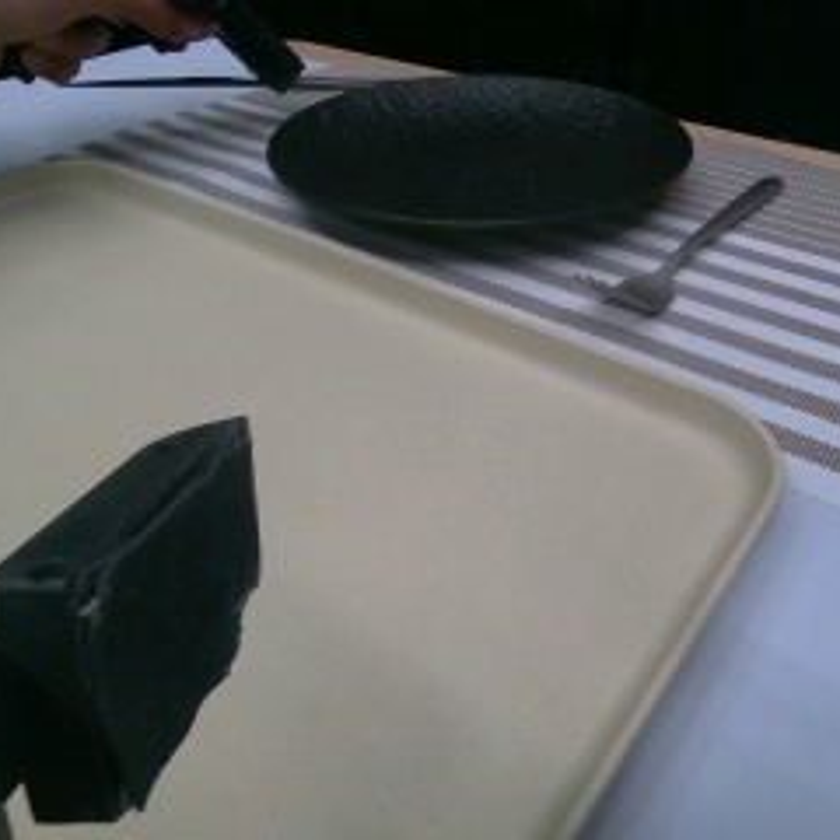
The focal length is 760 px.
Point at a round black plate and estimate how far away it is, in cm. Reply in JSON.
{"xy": [463, 148], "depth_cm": 40.5}
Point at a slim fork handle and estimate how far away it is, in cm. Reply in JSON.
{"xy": [768, 187], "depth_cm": 38.1}
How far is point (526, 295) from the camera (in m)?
0.303
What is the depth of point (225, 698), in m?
0.166
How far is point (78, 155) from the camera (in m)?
0.422
